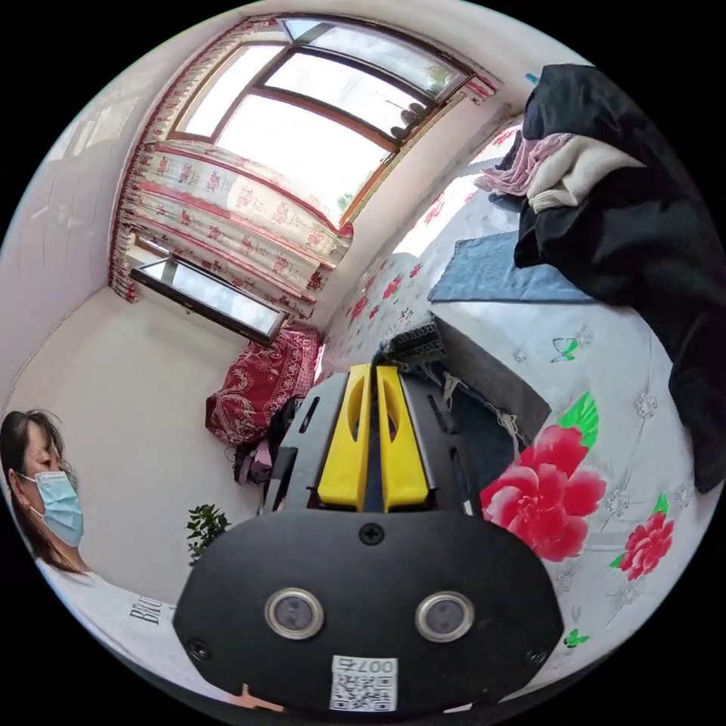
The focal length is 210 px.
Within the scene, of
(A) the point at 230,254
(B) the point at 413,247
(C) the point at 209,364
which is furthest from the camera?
(C) the point at 209,364

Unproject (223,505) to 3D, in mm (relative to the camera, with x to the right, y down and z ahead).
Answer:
(-959, 906, 1089)

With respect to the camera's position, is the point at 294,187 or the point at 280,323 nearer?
the point at 294,187

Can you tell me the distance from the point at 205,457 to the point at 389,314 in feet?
5.138

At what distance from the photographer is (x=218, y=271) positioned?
4.523 ft

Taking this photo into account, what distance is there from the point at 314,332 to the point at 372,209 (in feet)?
3.751

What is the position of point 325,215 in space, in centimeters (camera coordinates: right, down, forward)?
(-27.3, -110.7, 125.4)

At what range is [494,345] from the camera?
381 millimetres

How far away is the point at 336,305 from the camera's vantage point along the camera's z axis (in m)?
1.770

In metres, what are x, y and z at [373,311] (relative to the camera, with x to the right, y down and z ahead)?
(0.052, -0.321, 1.101)

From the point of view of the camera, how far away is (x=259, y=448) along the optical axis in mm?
1163

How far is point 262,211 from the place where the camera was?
1.135 metres

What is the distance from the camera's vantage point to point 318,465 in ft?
0.224

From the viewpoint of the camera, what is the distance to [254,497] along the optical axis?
48.49 inches

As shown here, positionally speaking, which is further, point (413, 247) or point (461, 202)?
point (413, 247)

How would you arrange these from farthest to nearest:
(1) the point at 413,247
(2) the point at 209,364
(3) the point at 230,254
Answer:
(2) the point at 209,364 > (3) the point at 230,254 > (1) the point at 413,247

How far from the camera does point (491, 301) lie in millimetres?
429

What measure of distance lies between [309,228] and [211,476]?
6.213 feet

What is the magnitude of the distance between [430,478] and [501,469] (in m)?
0.301

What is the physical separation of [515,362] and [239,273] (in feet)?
6.041

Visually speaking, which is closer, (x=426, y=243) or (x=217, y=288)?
(x=426, y=243)

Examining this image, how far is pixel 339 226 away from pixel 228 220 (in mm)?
848

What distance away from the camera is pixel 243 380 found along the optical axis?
1317 millimetres
